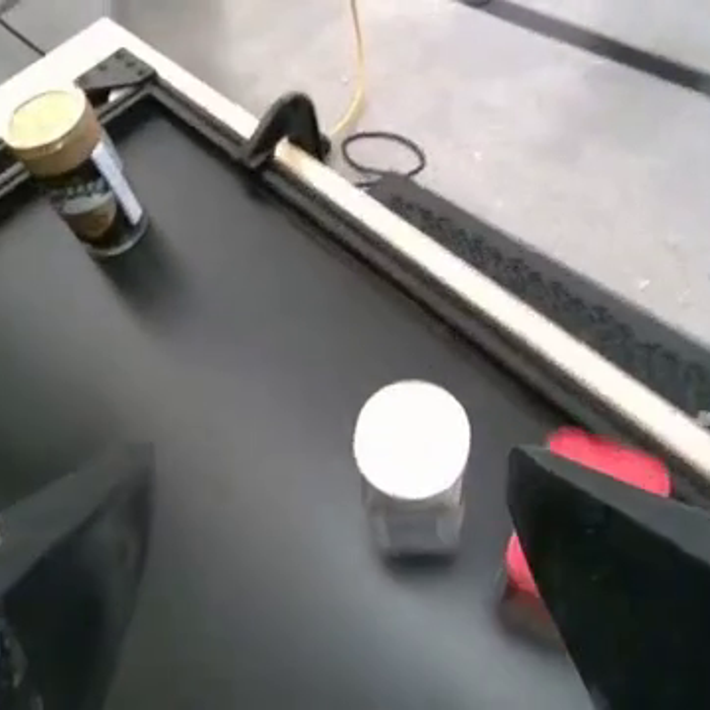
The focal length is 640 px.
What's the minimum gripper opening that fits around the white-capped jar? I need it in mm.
approximately 41 mm
